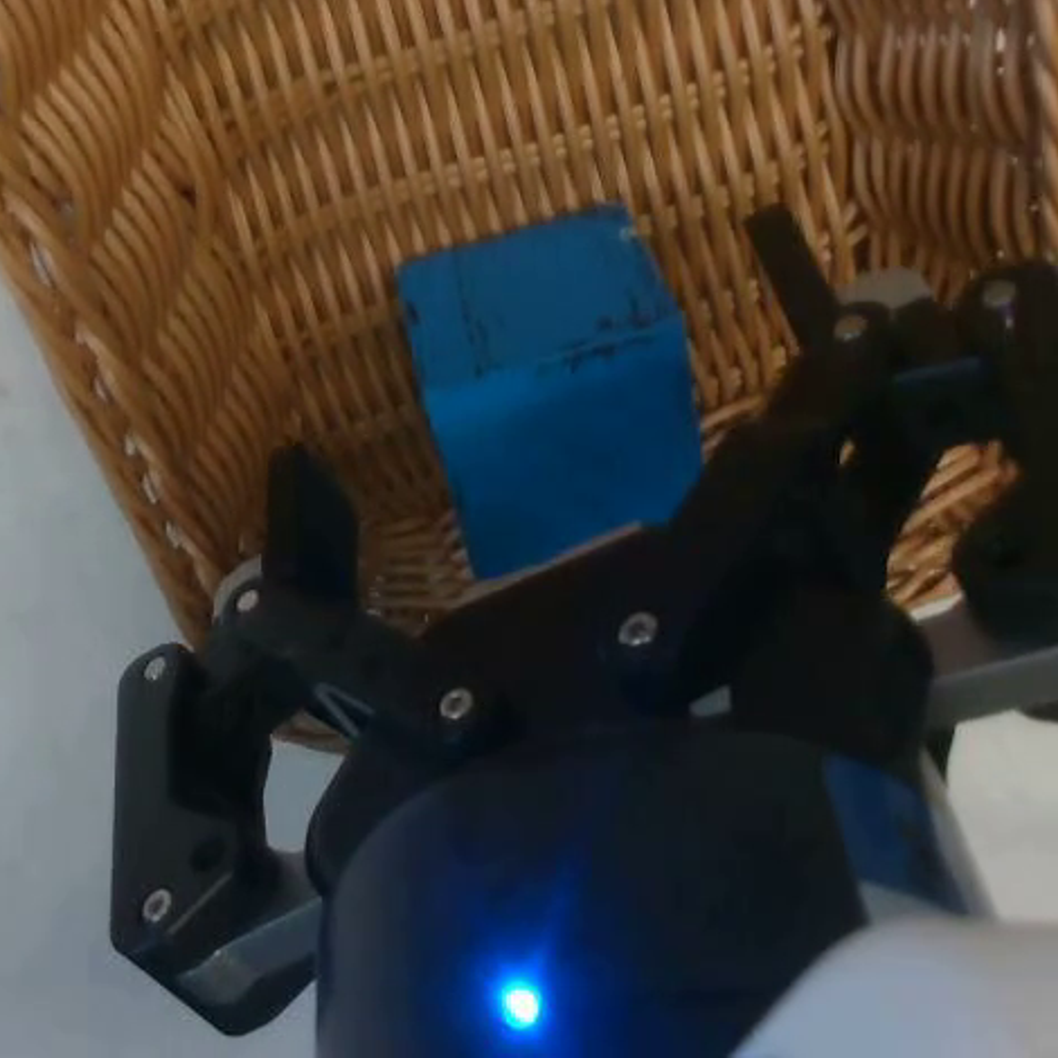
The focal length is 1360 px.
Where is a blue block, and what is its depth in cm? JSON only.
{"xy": [548, 327], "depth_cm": 25.7}
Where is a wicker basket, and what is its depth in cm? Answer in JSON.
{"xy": [196, 167], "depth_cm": 27.7}
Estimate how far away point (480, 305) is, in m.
0.27
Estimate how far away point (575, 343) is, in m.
0.25
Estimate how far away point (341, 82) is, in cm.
27.1
